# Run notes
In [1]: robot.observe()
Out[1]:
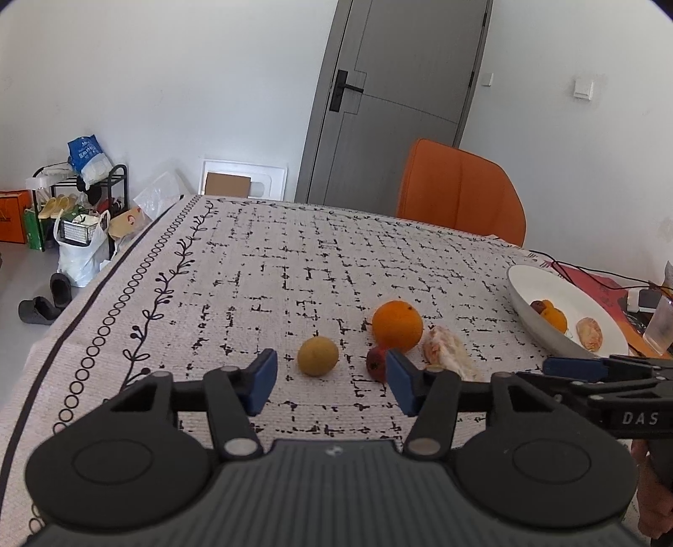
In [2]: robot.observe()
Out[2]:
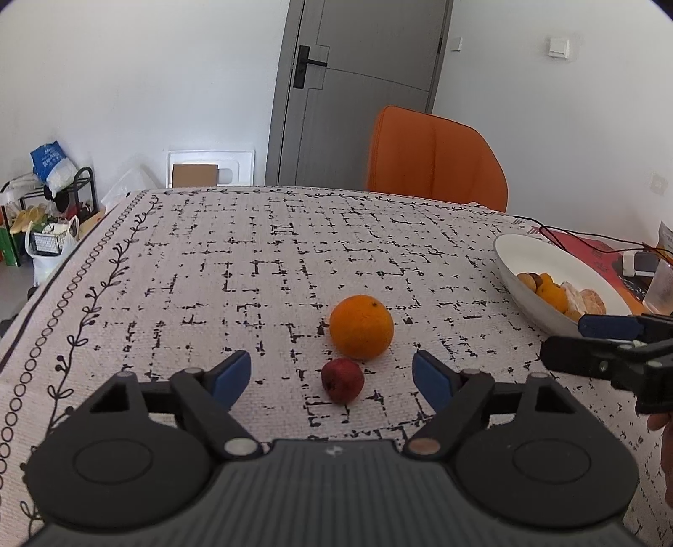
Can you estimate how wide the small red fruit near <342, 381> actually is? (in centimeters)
2.3 centimeters.
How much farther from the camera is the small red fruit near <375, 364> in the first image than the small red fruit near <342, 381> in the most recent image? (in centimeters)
4.7 centimeters.
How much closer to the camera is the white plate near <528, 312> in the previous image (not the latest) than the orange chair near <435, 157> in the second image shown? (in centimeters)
49.7 centimeters.
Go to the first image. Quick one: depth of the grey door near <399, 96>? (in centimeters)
145.2 centimeters.
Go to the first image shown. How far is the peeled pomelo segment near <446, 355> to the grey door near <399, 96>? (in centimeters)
164.2 centimeters.
